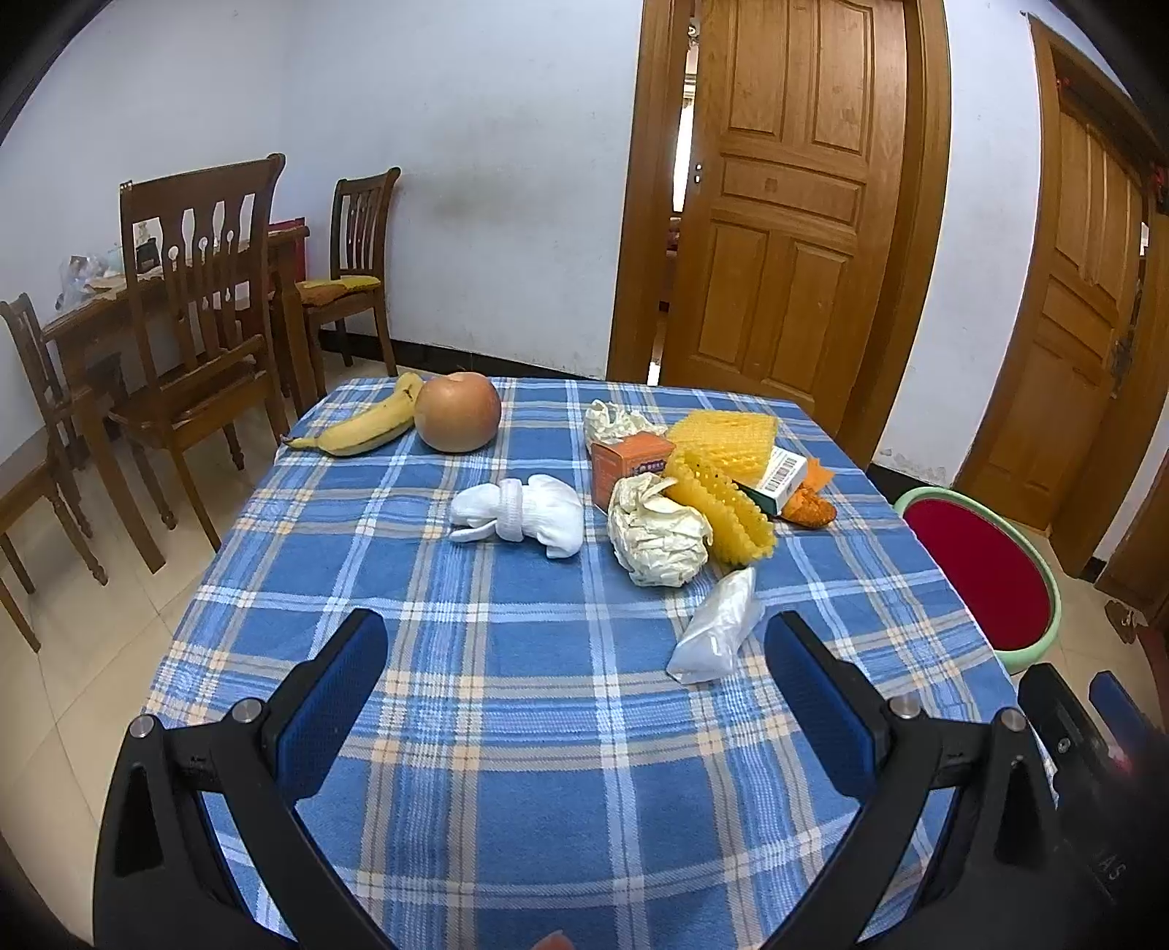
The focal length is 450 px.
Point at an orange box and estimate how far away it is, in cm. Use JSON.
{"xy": [639, 453], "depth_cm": 28.5}
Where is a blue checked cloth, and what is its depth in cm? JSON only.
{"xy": [525, 780], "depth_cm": 16.4}
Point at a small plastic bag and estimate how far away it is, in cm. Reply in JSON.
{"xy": [728, 614], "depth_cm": 21.4}
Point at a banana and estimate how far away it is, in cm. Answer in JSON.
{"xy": [375, 427], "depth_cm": 34.6}
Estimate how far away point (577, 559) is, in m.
0.279
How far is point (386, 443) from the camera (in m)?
0.370
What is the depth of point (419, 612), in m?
0.233
